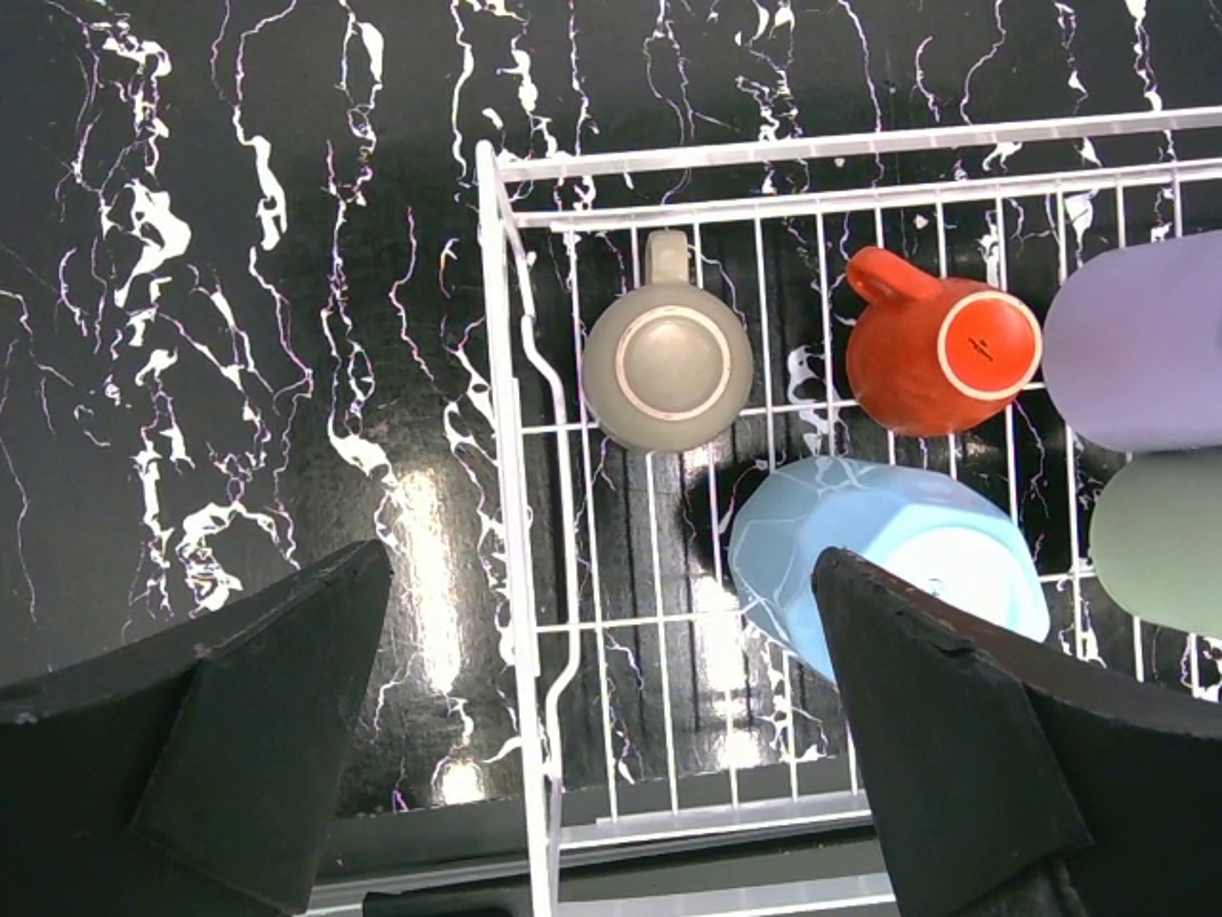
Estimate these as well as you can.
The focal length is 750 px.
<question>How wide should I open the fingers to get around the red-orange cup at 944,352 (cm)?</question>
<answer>6.7 cm</answer>
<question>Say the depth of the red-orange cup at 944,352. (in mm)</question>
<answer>258 mm</answer>
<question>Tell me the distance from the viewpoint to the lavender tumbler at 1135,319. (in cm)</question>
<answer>27.8 cm</answer>
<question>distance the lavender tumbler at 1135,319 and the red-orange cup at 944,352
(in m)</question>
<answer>0.085 m</answer>
